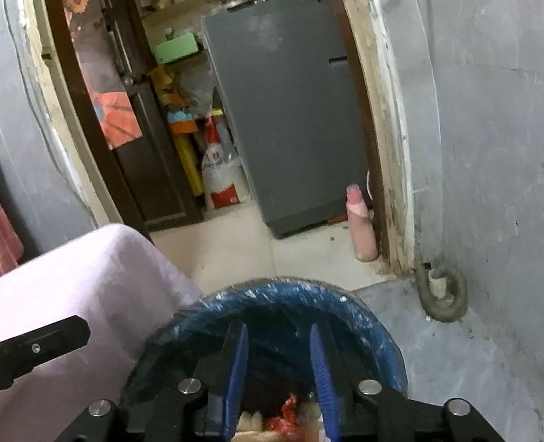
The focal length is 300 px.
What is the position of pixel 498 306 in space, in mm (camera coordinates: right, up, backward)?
(490, -169, -490)

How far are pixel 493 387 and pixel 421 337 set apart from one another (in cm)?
22.1

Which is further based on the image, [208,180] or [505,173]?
[208,180]

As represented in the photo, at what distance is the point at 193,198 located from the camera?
149.6 cm

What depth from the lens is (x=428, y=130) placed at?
59.4 centimetres

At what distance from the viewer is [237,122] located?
926 millimetres

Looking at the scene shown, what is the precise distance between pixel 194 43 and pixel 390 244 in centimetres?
145.8

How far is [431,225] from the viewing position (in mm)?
708

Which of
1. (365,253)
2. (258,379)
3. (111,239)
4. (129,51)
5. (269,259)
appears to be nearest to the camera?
(111,239)

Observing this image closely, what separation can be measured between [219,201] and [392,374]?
1.445m

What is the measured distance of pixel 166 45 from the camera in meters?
1.400

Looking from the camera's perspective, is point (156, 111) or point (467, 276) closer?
point (467, 276)

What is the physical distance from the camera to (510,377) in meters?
0.414

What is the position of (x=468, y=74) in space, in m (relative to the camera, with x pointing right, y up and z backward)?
(0.359, 0.283, -0.417)

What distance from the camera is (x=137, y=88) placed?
120.1 centimetres

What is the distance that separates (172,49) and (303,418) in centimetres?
174.6

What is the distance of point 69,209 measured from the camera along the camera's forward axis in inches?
24.25

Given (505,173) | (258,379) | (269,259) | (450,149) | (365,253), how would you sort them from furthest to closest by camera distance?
(269,259)
(365,253)
(450,149)
(505,173)
(258,379)

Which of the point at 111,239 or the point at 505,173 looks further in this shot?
the point at 505,173

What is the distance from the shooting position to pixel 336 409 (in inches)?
2.54

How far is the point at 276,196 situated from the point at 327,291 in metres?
0.784

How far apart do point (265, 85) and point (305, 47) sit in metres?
0.184

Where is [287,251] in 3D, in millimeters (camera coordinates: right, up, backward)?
(55, -109, -1073)
